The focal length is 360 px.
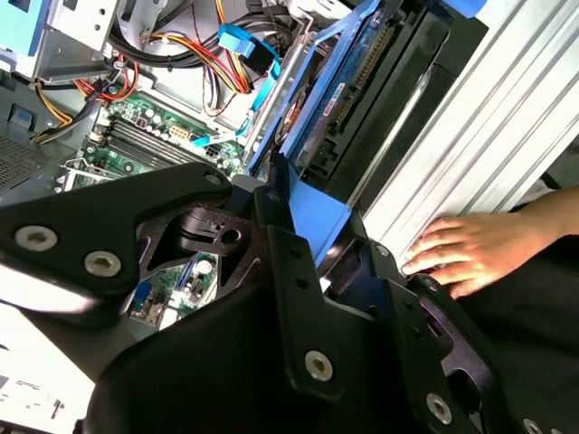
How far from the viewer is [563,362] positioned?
1.802ft

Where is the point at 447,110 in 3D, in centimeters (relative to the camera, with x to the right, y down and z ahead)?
(19.4, -12.7, 43.3)

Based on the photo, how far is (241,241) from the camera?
0.365 feet

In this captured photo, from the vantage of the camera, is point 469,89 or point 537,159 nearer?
point 469,89

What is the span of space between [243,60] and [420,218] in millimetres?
375

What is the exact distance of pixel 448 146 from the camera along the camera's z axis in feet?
1.48

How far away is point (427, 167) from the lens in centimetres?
46.1

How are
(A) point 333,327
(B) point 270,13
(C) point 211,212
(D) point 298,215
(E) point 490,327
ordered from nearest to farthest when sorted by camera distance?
1. (A) point 333,327
2. (C) point 211,212
3. (D) point 298,215
4. (B) point 270,13
5. (E) point 490,327

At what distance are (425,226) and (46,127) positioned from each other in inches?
19.01

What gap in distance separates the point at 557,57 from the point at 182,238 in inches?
19.89

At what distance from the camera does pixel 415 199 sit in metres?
0.48

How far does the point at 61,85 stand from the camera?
1.235ft

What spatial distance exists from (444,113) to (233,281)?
1.364 ft

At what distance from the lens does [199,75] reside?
386mm

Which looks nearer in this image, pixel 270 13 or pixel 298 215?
pixel 298 215

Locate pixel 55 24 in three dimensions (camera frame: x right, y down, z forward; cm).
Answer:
(-14.7, -12.0, 22.4)

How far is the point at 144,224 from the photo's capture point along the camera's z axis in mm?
81

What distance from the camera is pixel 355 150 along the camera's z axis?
15.2cm

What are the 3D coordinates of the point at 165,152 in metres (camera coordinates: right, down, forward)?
(-0.139, -0.071, 0.402)

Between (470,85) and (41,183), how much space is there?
0.48m

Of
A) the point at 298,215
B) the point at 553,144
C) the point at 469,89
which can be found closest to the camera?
the point at 298,215

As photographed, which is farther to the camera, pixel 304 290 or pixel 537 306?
pixel 537 306

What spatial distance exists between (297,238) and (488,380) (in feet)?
0.20
